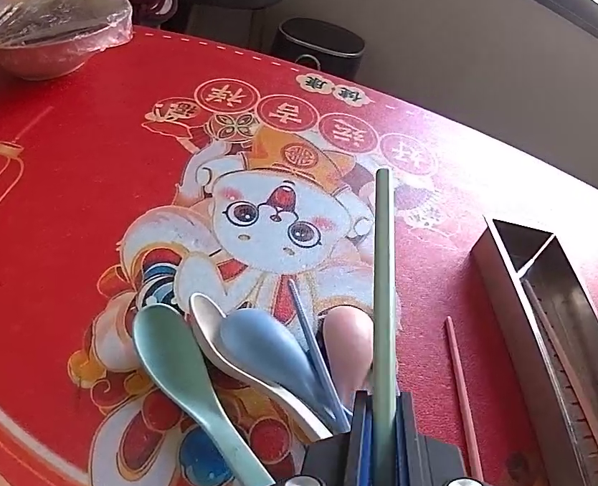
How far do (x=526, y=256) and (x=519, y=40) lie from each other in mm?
980

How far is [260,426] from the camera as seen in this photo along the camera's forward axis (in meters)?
0.238

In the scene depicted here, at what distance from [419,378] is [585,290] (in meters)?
0.189

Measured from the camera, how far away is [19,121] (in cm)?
37.4

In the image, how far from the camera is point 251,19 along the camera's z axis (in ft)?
3.689

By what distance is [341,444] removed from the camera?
9.3cm

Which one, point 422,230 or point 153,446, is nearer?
point 153,446

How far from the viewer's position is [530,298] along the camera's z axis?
0.366 metres

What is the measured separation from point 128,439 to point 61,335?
0.265 feet

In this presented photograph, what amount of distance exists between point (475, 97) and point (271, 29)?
2.120ft

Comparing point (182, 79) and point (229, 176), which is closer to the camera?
point (229, 176)

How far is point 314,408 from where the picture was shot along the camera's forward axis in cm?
24.2

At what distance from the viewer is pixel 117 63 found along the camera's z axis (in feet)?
1.585

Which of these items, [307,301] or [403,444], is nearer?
[403,444]

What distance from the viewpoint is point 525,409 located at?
28.0cm

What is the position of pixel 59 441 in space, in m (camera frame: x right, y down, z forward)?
(-0.139, 0.103, 0.202)

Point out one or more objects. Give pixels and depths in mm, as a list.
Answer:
- green chopstick (383, 300): 124 mm

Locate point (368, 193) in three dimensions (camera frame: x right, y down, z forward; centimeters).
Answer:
(6.5, -4.8, 41.4)
